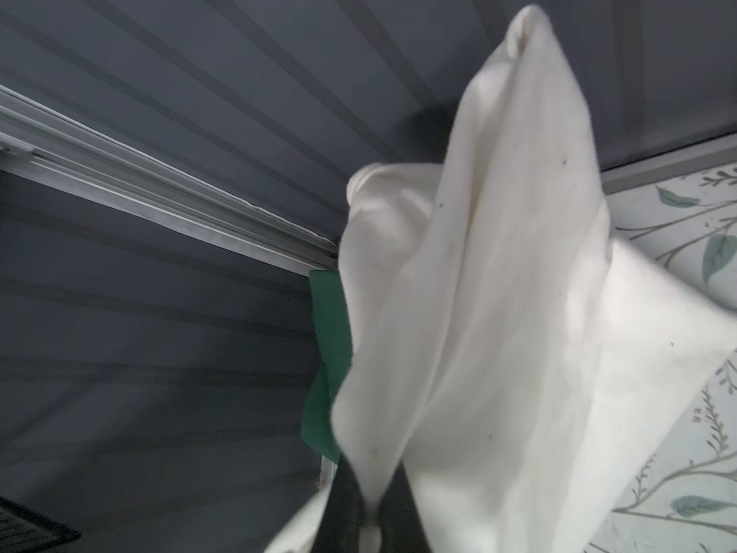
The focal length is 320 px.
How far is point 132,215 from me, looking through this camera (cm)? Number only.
32.4
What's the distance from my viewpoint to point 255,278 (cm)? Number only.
42.1
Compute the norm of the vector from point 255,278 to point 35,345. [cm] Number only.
20.9
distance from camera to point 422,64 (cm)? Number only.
20.4
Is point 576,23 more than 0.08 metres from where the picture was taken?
Yep
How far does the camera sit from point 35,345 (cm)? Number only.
26.0
